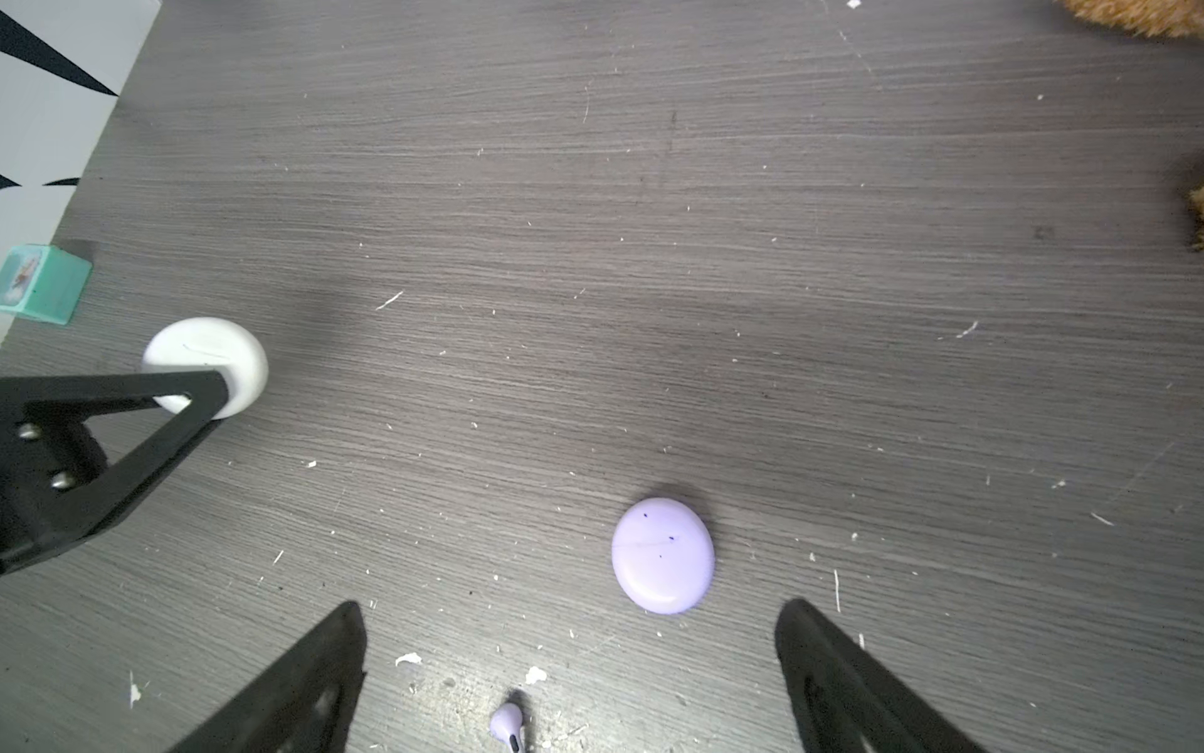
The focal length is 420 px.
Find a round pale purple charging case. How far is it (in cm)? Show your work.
Position in the image: (662, 553)
Endpoints: (612, 555), (713, 555)
Span in the image = 713 - 612 = 101 px
True span: about 4.7 cm
Depth = focal length * true span / span in the image = 420 * 4.7 / 101 = 19.5 cm
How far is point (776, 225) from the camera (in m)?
0.244
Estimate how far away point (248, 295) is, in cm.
33.9
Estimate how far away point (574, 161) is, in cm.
29.1
